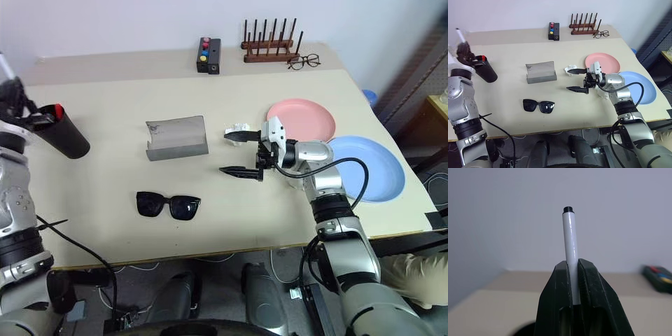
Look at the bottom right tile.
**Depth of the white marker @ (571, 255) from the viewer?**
around 92 mm

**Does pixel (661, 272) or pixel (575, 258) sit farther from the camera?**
pixel (661, 272)

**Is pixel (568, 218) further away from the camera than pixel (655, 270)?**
nope

